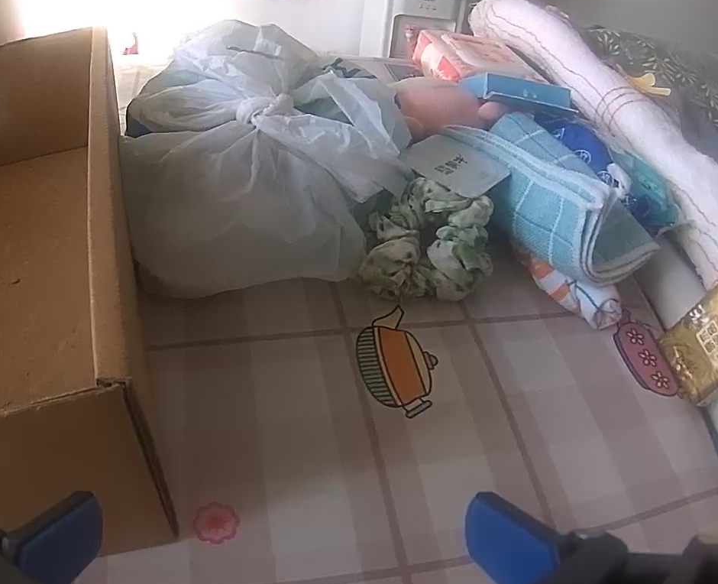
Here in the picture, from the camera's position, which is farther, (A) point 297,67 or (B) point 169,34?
(B) point 169,34

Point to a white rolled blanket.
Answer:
[682,186]

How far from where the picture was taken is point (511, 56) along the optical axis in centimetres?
59.4

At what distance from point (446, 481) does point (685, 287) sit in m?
0.26

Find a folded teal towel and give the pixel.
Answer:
(553, 194)

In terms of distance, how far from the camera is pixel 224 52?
0.34m

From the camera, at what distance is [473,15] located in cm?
70.8

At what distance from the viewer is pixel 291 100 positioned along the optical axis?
0.33 meters

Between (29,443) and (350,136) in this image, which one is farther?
(350,136)

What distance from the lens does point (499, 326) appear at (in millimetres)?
356

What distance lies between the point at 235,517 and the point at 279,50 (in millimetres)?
280

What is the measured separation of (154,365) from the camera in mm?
301

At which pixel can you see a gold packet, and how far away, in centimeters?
(716,342), 31.6 centimeters

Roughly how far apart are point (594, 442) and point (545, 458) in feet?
0.12

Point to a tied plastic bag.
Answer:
(249, 178)

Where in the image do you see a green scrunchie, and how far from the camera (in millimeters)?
[432,248], 351 millimeters

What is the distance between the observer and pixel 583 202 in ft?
1.06

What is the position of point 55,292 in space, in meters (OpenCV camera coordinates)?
(-0.195, -0.004, 0.332)

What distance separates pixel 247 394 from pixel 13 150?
0.34 m

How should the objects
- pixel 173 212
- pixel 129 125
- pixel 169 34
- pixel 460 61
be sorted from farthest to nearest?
pixel 169 34 → pixel 460 61 → pixel 129 125 → pixel 173 212

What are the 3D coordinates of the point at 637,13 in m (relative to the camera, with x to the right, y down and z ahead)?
(1.102, -1.101, 1.837)

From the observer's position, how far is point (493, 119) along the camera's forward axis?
1.387ft
